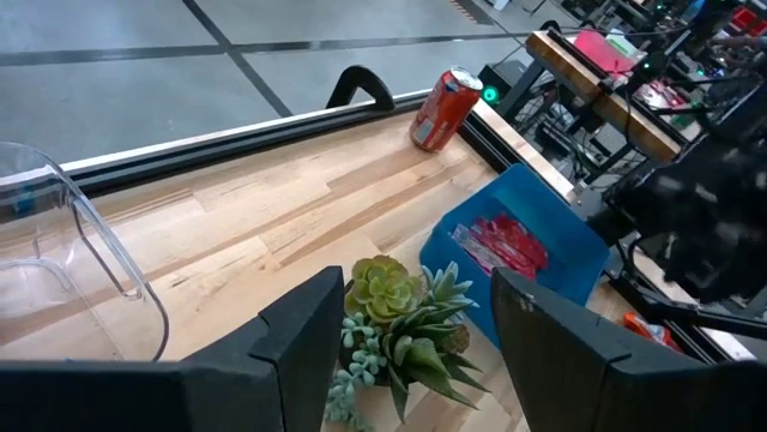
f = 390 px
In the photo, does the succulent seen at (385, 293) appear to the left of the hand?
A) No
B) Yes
B
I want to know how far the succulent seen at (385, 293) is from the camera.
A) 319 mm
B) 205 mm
A
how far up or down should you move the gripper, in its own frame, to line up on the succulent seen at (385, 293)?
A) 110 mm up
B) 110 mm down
B
